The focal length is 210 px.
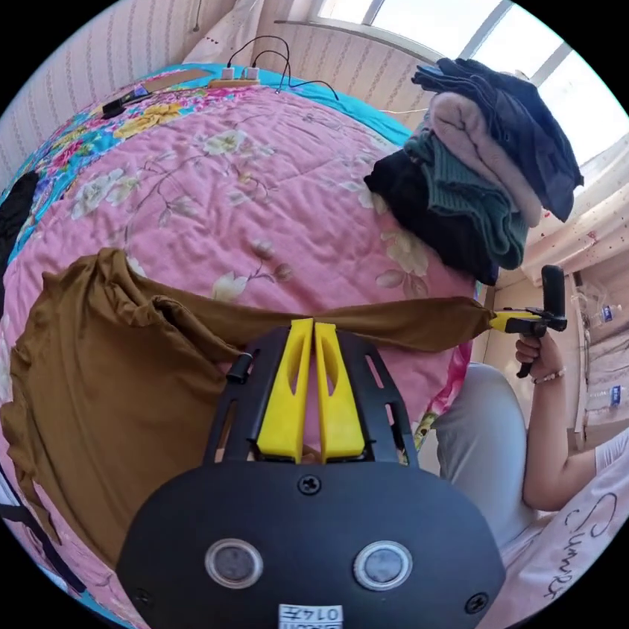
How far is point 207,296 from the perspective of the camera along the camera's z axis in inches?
8.78

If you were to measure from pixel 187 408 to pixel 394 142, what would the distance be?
737 mm

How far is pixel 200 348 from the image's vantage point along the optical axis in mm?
206

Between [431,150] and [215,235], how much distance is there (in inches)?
13.91

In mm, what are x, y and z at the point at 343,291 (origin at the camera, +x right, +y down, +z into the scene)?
(37, -30, 263)

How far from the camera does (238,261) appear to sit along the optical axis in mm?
246

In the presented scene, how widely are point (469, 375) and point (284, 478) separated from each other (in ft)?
1.35

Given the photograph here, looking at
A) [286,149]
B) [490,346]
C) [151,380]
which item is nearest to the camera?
[151,380]

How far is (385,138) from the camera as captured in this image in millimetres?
454

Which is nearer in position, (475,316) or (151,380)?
(151,380)

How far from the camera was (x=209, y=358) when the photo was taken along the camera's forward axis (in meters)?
0.21

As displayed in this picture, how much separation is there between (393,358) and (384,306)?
0.07m

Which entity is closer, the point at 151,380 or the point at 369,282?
the point at 151,380

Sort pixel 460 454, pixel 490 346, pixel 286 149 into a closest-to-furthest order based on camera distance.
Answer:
pixel 460 454, pixel 286 149, pixel 490 346

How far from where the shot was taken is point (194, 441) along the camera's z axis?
0.582 feet

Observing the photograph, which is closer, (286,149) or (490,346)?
(286,149)

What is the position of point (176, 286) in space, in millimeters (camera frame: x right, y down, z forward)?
(-164, -34, 219)

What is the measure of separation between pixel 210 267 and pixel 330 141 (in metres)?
0.40

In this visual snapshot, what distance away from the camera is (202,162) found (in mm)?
285

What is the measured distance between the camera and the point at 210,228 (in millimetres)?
256

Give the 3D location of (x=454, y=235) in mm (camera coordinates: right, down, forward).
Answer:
(222, -126, 276)

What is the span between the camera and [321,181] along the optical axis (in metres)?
0.33

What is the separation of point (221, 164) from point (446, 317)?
45.6 cm
